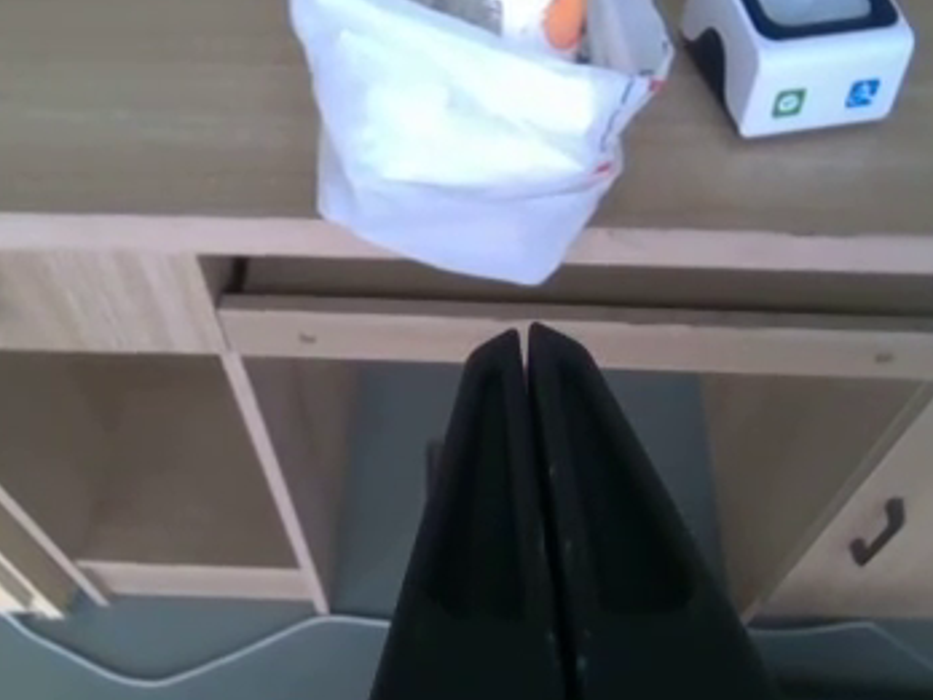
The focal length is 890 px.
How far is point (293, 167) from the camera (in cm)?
52.6
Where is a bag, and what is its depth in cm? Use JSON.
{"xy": [470, 148], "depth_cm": 41.4}
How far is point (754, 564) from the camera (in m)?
1.02
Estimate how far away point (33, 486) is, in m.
0.93
